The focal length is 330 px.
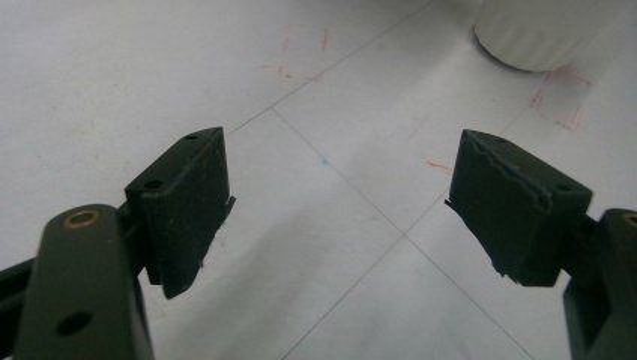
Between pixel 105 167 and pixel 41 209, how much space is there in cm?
3.0

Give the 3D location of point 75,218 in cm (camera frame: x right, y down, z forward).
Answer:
(-5.4, 0.8, 7.2)

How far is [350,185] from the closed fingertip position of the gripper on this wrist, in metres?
0.049

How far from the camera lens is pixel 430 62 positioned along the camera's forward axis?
0.640 ft

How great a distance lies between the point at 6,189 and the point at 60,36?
95 mm

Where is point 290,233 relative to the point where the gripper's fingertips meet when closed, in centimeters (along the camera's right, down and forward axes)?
(-1.7, 2.8, 3.4)

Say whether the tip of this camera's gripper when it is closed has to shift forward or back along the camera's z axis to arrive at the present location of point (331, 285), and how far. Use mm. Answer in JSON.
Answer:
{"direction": "forward", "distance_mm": 26}

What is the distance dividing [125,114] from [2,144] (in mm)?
53

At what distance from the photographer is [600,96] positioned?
0.626 feet

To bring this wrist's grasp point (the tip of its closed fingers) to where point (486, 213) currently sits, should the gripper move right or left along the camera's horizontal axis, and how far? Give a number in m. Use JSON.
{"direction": "right", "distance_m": 0.042}

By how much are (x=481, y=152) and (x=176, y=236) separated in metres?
0.083

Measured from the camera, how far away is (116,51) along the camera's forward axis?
180mm

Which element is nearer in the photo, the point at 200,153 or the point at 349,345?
the point at 200,153

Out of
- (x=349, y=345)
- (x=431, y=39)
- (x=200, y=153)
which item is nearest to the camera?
(x=200, y=153)

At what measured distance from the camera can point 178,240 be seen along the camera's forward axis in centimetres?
7.7

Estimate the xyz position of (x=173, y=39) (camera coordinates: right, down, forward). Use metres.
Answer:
(-0.084, -0.082, 0.188)

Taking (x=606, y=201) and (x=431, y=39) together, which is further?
(x=431, y=39)

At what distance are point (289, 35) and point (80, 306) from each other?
18.2 centimetres

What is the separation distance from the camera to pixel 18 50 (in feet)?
0.574

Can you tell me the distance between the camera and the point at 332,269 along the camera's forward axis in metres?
0.137

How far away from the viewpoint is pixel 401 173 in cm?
16.0

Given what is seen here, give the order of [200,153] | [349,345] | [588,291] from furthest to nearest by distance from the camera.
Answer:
1. [349,345]
2. [200,153]
3. [588,291]

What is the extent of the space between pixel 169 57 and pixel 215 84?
0.111ft

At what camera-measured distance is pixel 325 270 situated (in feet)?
0.446

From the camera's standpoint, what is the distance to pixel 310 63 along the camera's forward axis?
0.615ft

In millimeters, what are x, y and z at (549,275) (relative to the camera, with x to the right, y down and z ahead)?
(55, 23, 78)
